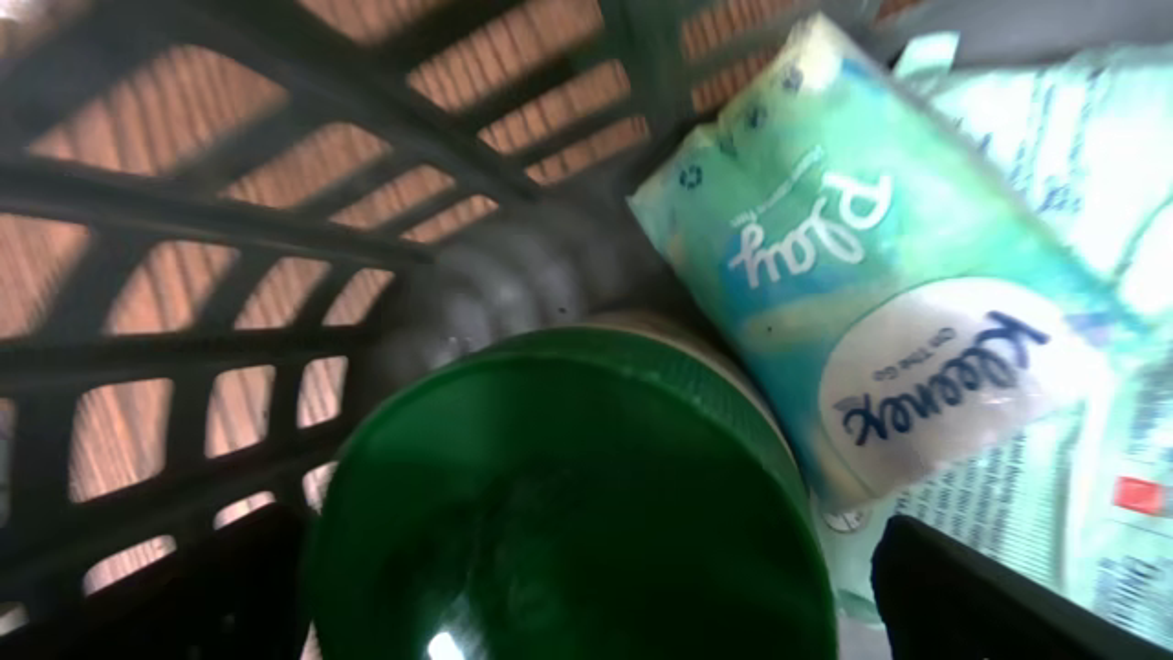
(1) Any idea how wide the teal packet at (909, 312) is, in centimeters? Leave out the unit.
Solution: 4.9
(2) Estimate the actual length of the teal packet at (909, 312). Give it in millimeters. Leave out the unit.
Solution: 73
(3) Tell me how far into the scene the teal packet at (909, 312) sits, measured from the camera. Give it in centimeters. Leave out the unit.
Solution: 9.1
